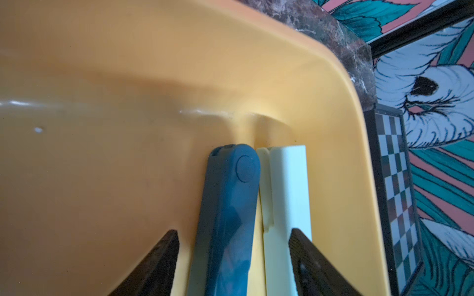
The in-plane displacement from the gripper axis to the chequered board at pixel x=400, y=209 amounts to 25 centimeters to the right and 10 centimeters down.
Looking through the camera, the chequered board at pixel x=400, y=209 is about 24 centimeters away.
